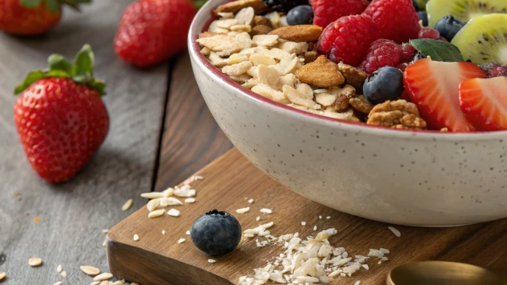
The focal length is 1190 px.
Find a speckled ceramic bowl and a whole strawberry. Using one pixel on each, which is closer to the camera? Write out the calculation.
Speckled ceramic bowl: pixel (424, 155), depth ≈ 36.7 cm
Whole strawberry: pixel (61, 116), depth ≈ 45.3 cm
Comparison: 36.7 < 45.3
Closer to the camera: speckled ceramic bowl
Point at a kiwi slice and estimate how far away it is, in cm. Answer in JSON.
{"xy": [506, 38], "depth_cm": 42.9}
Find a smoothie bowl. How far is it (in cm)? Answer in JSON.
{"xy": [428, 89], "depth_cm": 38.2}
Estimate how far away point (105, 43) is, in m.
0.56
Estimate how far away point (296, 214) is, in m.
0.42
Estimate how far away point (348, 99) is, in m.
0.39
